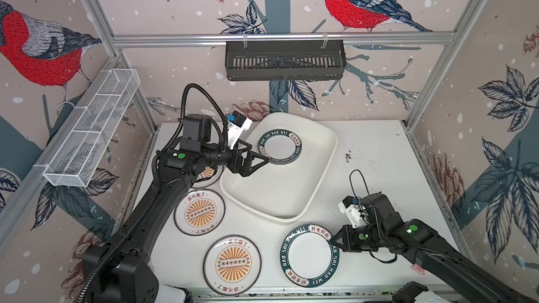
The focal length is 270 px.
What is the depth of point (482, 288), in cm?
46.0
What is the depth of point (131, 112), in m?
1.137
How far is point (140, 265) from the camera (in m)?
0.411
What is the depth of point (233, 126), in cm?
67.0
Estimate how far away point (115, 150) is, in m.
0.995
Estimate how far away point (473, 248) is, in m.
0.906
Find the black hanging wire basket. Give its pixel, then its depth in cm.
(260, 62), 106.9 cm
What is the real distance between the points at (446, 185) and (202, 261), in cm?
92.4
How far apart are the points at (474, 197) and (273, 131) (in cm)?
74.8
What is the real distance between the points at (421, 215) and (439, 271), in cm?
48.6
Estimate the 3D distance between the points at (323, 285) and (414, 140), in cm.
82.9
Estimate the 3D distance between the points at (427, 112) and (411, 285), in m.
0.771
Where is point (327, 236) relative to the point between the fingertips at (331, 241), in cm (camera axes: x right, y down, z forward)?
-0.8, -1.1, 1.2
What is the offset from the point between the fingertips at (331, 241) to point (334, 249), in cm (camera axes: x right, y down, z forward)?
0.5, 1.7, -1.7
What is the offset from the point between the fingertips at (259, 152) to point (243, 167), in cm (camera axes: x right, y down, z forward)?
-3.6, 3.3, -8.7
